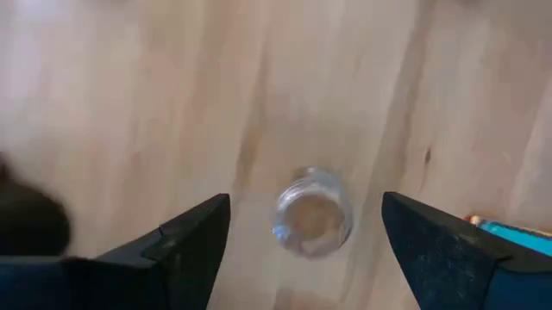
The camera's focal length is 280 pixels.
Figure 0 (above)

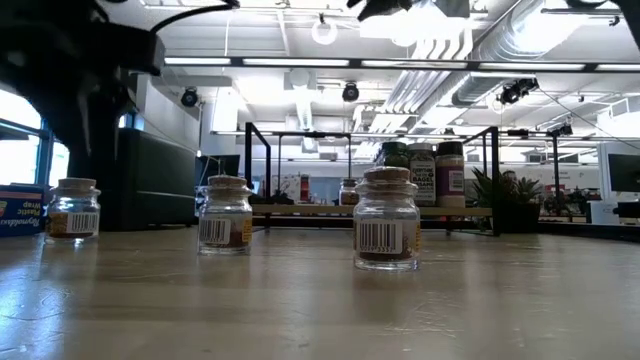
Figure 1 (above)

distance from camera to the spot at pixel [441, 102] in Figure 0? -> approximately 179 millimetres
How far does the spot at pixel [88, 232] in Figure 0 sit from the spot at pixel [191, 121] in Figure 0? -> approximately 118 millimetres
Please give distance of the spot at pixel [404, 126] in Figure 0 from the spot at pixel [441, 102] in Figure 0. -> approximately 27 millimetres
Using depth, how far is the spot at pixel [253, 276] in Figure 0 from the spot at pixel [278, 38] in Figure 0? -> approximately 167 millimetres
